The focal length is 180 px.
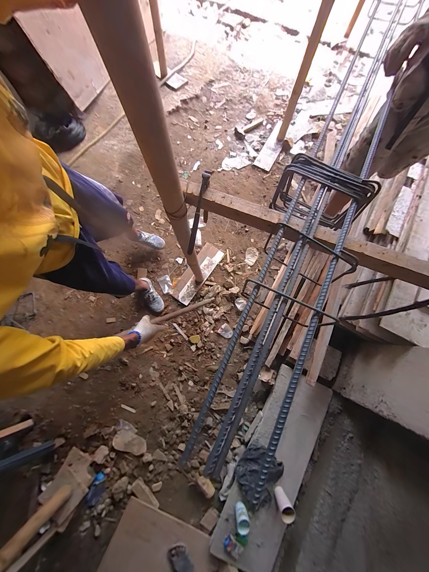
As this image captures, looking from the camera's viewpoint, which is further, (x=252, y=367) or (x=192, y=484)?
(x=192, y=484)

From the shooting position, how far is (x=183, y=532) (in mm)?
1159

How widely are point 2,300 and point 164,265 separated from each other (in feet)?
4.286

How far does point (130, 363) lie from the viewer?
1.363 meters

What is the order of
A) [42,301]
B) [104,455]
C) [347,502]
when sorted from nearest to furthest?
[347,502] < [104,455] < [42,301]

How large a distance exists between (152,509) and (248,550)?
2.027 feet

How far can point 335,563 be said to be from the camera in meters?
0.944

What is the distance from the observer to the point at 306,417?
119.5 cm

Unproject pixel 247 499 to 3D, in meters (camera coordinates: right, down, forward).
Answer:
(0.201, 1.306, 1.119)

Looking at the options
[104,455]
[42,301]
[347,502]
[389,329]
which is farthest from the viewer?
[42,301]

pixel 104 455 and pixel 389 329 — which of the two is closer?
pixel 389 329

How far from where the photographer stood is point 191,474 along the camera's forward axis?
1.239 m

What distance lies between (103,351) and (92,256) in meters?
0.330

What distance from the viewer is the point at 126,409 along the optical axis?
4.267ft

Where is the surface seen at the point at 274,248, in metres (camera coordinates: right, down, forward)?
(0.500, -0.312, 1.529)

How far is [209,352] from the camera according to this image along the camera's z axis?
1384mm

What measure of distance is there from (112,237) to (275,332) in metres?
1.468

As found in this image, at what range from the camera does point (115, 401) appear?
131.4cm

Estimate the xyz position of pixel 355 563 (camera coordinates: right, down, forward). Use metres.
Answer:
(0.686, 1.355, 0.894)

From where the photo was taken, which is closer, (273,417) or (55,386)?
(273,417)

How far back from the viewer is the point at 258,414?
1.246 m

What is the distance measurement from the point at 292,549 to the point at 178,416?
3.270 feet

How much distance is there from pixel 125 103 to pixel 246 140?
2.248 metres
